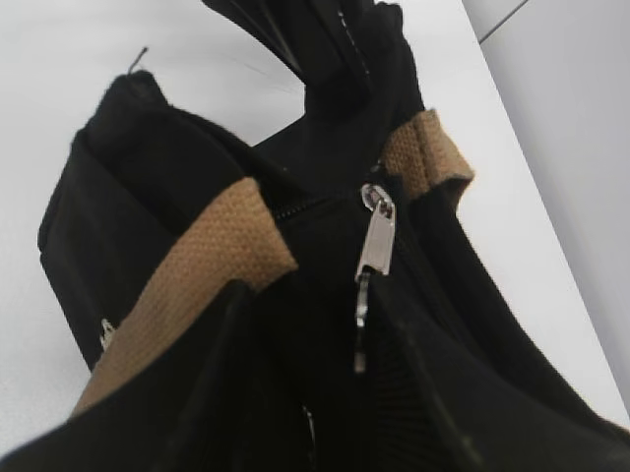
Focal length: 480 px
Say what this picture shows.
It shows a crumpled black fabric item with tan trim and a metal zipper pull on a white surface, with dark gripper parts around it.
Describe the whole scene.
A black fabric item with tan woven trim and a silver zipper pull lies crumpled on a plain white surface. Dark, blurry gripper fingers reach in from the bottom edge, and another dark gripper-like part comes in from the top.
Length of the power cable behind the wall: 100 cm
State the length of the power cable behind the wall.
100 cm
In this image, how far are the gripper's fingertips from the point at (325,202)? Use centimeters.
3.0cm
